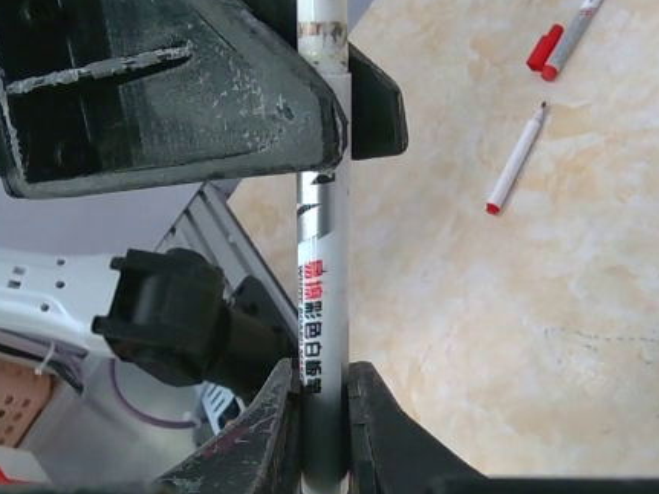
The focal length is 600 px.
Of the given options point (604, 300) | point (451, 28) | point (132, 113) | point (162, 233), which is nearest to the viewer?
point (132, 113)

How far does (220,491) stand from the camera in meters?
0.07

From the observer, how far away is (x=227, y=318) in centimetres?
46.0

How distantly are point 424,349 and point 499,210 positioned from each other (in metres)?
0.11

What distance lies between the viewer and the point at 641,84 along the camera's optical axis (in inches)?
14.91

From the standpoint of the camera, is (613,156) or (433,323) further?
(433,323)

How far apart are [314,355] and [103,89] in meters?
0.07

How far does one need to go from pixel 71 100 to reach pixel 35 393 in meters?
0.75

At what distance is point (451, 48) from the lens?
529 mm

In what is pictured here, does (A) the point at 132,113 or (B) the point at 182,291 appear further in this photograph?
(B) the point at 182,291

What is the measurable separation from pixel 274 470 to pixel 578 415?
0.28 m

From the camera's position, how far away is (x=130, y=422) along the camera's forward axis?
0.63 metres

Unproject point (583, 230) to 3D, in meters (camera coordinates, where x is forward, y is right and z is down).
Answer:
(0.362, 0.155, -0.010)

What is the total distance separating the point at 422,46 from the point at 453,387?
32.8 cm

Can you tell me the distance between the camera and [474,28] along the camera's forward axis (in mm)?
520

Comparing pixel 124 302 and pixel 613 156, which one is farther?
pixel 124 302

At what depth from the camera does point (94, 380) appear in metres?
0.73

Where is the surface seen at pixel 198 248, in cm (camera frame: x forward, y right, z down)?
(69.7, -15.1, 0.3)

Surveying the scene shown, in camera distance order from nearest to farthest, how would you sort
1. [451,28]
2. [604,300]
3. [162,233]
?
[604,300], [451,28], [162,233]

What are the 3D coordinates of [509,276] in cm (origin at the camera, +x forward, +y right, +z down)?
(38.5, 11.7, 1.9)

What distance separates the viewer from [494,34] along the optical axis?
19.57 inches

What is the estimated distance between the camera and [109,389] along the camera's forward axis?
697 millimetres

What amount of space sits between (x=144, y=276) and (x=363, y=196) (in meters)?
0.20
